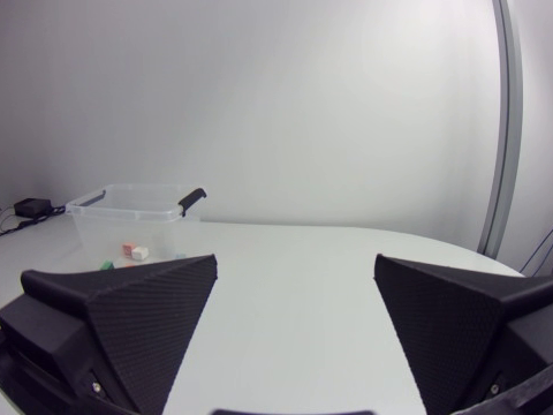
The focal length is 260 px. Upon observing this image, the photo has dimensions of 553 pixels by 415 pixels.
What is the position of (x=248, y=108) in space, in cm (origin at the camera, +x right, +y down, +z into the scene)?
(-8.6, -28.5, 72.3)

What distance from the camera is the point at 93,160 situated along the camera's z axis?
32.47 inches

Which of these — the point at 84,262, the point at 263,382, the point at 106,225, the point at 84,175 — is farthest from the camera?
the point at 84,175

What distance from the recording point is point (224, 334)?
1.241 feet

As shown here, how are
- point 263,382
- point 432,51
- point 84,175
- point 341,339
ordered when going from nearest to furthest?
point 263,382 < point 341,339 < point 432,51 < point 84,175

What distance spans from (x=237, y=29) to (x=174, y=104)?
30.1cm

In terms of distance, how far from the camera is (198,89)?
0.71m

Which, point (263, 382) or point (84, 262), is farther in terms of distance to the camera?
point (84, 262)

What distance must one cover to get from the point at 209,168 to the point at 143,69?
41.6 centimetres

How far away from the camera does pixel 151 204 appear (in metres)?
0.57

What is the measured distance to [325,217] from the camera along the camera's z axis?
2.669 feet

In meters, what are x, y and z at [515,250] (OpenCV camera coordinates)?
(1.005, 0.205, 0.757)

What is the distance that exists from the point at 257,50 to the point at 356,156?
433mm

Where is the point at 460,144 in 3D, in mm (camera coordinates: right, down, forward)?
(599, -202, 688)

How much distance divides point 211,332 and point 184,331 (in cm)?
35.3

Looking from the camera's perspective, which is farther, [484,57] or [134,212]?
[484,57]

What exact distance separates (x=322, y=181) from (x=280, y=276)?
346mm

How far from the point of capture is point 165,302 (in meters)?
0.07

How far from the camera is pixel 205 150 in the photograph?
77.6 cm

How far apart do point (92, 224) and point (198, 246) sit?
0.992 ft

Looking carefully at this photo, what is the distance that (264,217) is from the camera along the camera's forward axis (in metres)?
0.83

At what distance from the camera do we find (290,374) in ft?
1.00

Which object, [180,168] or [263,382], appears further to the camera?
[180,168]
